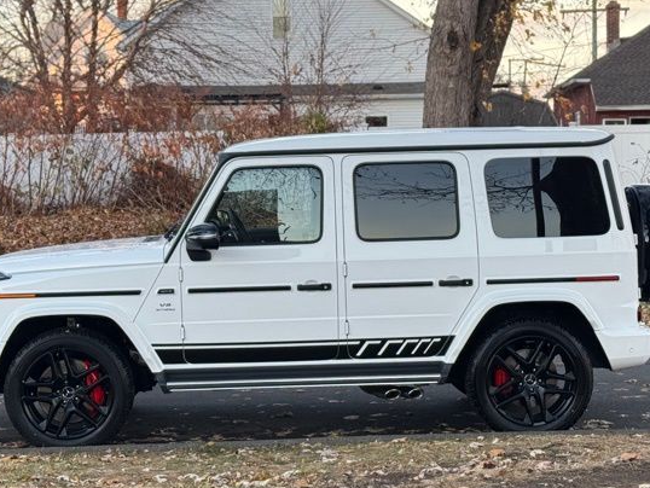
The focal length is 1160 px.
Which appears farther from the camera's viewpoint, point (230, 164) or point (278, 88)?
point (278, 88)

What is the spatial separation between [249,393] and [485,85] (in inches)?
268

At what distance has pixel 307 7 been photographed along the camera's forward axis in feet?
133

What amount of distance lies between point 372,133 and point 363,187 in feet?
1.26

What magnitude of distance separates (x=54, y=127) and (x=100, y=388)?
15918 millimetres

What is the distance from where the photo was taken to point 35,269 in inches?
301

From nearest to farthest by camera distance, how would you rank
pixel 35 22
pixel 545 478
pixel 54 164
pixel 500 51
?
pixel 545 478, pixel 500 51, pixel 54 164, pixel 35 22

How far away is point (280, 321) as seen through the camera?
25.1 feet

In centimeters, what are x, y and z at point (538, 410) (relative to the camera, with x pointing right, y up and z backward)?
(145, -113, -795)

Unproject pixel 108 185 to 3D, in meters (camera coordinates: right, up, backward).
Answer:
(-4.26, 1.15, -22.80)

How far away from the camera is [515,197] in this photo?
7.86 metres

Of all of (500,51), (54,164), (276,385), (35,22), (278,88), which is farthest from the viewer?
(278,88)

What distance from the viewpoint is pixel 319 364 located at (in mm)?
7727

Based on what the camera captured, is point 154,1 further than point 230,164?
Yes

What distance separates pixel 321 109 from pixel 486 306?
18.3 m

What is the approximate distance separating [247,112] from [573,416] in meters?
15.3

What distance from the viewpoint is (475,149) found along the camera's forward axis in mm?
7835

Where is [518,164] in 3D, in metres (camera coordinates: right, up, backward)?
(1.31, 0.53, -7.87)

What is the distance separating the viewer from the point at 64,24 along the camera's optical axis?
28108mm

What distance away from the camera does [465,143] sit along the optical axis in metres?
7.82

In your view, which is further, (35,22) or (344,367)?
(35,22)

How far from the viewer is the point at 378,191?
25.6 feet

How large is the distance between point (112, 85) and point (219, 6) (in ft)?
40.8
